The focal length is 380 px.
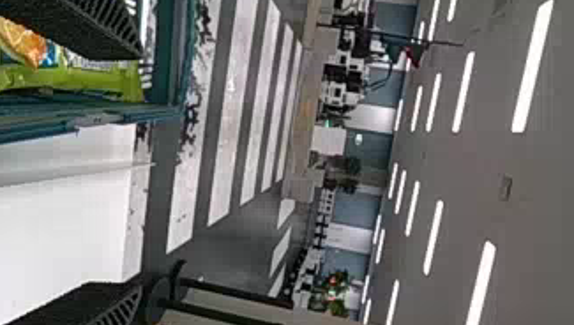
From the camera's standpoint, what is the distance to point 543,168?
319.9cm

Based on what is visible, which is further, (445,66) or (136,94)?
(445,66)

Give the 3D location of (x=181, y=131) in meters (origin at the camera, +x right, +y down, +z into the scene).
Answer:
(-0.694, -0.202, 2.512)

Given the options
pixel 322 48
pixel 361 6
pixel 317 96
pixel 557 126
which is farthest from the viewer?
pixel 361 6

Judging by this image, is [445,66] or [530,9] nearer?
[530,9]

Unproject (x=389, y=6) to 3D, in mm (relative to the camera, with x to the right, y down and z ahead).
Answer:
(3642, -5576, 13732)

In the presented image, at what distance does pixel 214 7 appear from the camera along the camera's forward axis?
2685 mm

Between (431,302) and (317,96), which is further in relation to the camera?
(317,96)

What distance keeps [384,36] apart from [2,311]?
6467 mm

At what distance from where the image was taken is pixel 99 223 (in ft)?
1.959

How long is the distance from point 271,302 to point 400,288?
20.319ft

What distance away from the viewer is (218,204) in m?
3.490

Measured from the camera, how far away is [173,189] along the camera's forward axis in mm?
2550

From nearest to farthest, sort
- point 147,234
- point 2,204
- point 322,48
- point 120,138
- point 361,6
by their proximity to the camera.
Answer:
1. point 2,204
2. point 120,138
3. point 147,234
4. point 322,48
5. point 361,6

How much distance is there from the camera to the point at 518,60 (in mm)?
4176

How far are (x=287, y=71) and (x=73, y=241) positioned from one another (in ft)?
16.729

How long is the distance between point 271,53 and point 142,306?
3.035 m

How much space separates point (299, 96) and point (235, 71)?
3.572m

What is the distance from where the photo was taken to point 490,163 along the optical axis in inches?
174.06

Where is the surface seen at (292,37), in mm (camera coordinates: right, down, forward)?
(72, -1747, 5409)

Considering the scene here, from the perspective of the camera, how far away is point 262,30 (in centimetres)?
393.5

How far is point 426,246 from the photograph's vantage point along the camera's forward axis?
21.817 ft

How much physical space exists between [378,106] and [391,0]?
374.1 cm
